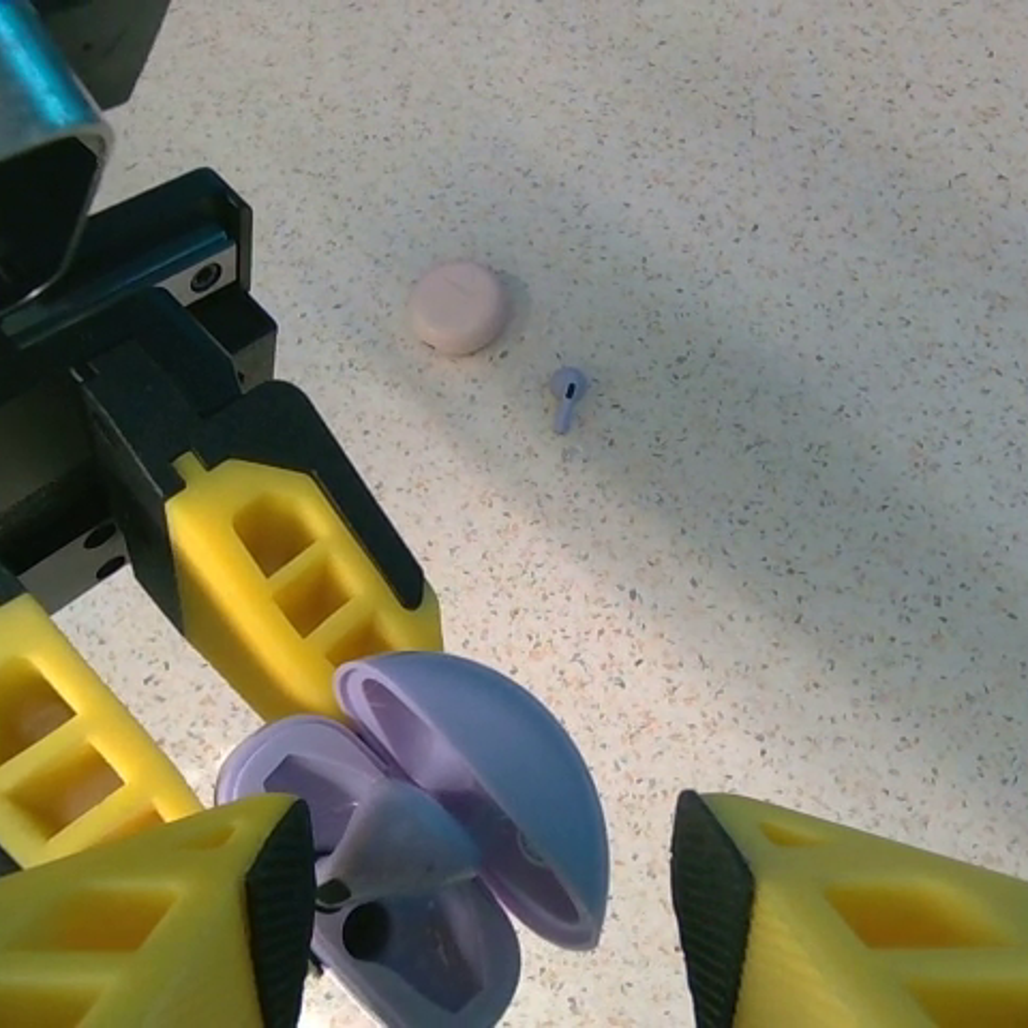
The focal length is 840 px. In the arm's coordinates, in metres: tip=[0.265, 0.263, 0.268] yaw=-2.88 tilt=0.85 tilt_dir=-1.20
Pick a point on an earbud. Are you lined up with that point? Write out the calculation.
Earbud: at (403, 842)
Going straight down, the gripper lands at: (501, 836)
Gap right in the image ≈ -0.014 m
Gap up in the image ≈ -0.001 m
Image right, in the arm's axes = (cos(yaw), sin(yaw)) = (cos(-2.88), sin(-2.88)) = (-0.966, -0.259)
Image up, in the arm's axes = (-sin(yaw), cos(yaw)) = (0.259, -0.966)
Move = gap right × image right + gap up × image up = -0.014 × (-0.966, -0.259) + (-0.001) × (0.259, -0.966) = (0.013, 0.005) m
New position = tip + move = (0.265, 0.263) + (0.013, 0.005) = (0.278, 0.268) m
Length of the move = √(0.013² + 0.005²) = 0.014 m
Lined up (within 0.02 m)? 0.014 < 0.02, so yes
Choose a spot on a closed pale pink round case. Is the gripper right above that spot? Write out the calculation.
Closed pale pink round case: at (457, 307)
Going straight down, the gripper lands at: (501, 836)
Gap right in the image ≈ -0.044 m
Gap up in the image ≈ 0.248 m
Image right, in the arm's axes = (cos(yaw), sin(yaw)) = (cos(-2.88), sin(-2.88)) = (-0.966, -0.259)
Image up, in the arm's axes = (-sin(yaw), cos(yaw)) = (0.259, -0.966)
Move = gap right × image right + gap up × image up = -0.044 × (-0.966, -0.259) + 0.248 × (0.259, -0.966) = (0.107, -0.228) m
New position = tip + move = (0.265, 0.263) + (0.107, -0.228) = (0.372, 0.035) m
Length of the move = √(0.107² + (-0.228)²) = 0.252 m
Lined up (within 0.02 m)? 0.252 ≥ 0.02, so no
